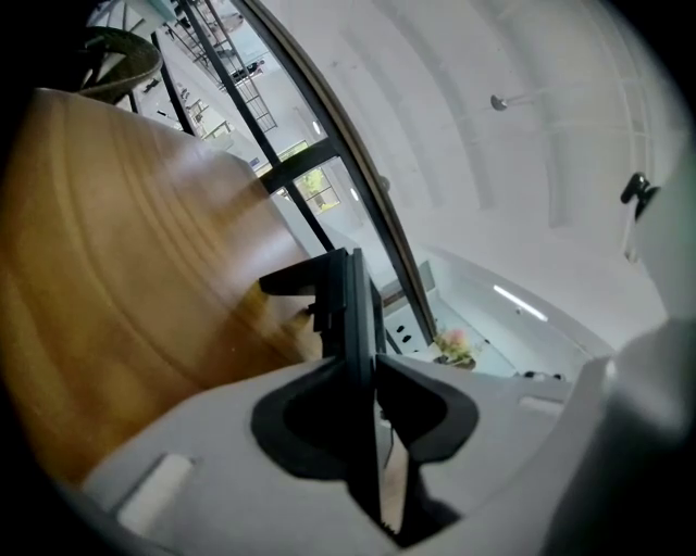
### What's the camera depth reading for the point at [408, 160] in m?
3.73 metres

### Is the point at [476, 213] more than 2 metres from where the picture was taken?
yes

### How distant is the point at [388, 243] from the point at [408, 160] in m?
4.59 metres

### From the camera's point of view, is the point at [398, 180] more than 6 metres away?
no

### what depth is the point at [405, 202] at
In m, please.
4.87 metres

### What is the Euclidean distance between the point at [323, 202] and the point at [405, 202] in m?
3.27 metres

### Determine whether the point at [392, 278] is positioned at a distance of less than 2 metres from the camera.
no

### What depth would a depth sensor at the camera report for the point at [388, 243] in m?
0.55 metres

